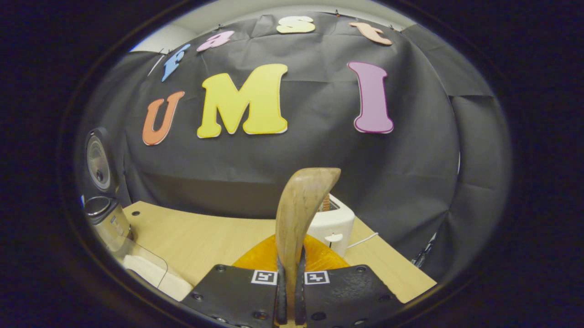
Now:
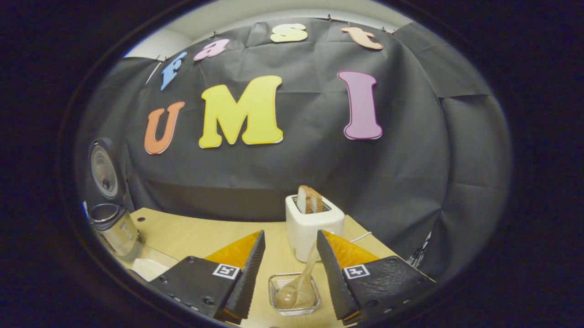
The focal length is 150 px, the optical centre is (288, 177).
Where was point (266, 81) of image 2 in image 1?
[271, 69]
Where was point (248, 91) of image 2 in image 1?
[251, 79]
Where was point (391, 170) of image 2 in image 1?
[401, 167]
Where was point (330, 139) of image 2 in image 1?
[338, 131]
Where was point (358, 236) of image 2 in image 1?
[365, 237]
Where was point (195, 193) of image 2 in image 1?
[192, 187]
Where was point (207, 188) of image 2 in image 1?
[204, 181]
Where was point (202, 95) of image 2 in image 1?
[203, 84]
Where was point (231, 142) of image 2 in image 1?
[231, 131]
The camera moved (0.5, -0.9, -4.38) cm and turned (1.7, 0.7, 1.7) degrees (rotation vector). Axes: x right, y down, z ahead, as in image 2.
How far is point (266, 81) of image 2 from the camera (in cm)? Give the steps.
Match in image 1: (271, 69)
Lens distortion: too large to triangulate
Depth by eye ≈ 46.4 cm
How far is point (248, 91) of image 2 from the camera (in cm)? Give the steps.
Match in image 1: (251, 79)
Lens distortion: too large to triangulate
Depth by eye ≈ 47.6 cm
